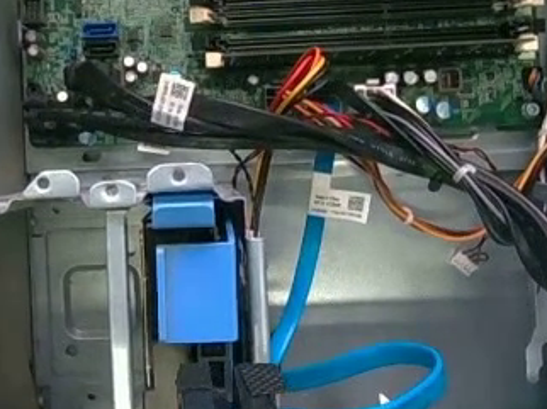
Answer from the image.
Which of the spot at pixel (12,267) and the spot at pixel (184,248) is at the greater distance from the camera? Answer: spot at pixel (12,267)
For this image, is the camera closer to the spot at pixel (16,182) or not, when compared with the spot at pixel (287,233)? Answer: Yes
Taking 7 in as the threshold, is the spot at pixel (104,89) beyond it from the camera? Answer: Yes
What's the z-distance of the spot at pixel (442,28) from the camera (inches)? Answer: 12.3
Depth to the spot at pixel (316,124), please. (Unit: inches) Answer: 10.6
how far is it the spot at pixel (316,124) to the spot at pixel (184,248)
(Unit: inches) Answer: 4.2
